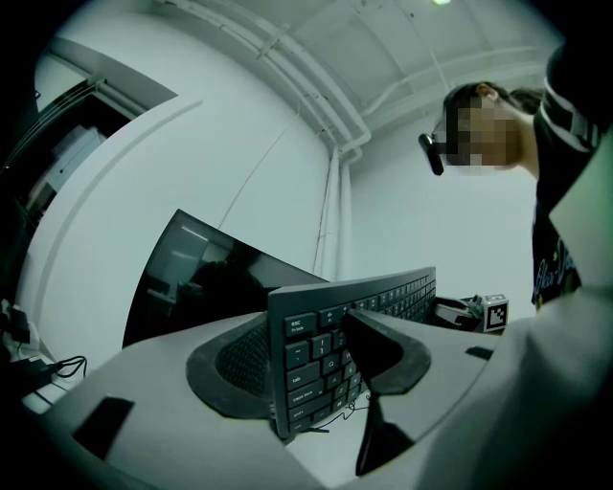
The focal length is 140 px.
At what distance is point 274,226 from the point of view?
675 millimetres

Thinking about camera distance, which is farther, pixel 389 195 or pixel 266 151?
pixel 389 195

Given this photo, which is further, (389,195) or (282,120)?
(389,195)

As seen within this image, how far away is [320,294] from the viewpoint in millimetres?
92

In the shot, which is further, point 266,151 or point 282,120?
point 282,120

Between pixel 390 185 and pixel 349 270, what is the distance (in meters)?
0.99

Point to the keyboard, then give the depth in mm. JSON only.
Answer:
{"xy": [321, 325], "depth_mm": 87}

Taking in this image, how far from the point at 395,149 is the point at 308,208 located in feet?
4.87

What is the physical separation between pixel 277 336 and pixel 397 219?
4.109ft

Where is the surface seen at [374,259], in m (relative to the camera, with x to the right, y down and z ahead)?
(0.497, 0.121, 1.045)

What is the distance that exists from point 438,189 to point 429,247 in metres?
0.54

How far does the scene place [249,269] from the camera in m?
0.30

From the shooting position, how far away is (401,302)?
0.431 ft

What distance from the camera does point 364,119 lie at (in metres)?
1.34

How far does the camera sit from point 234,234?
51.8cm

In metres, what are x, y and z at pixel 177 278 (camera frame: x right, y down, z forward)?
(-0.228, 0.059, 0.195)

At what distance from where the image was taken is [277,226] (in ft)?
2.26

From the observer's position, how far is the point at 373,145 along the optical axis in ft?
5.75
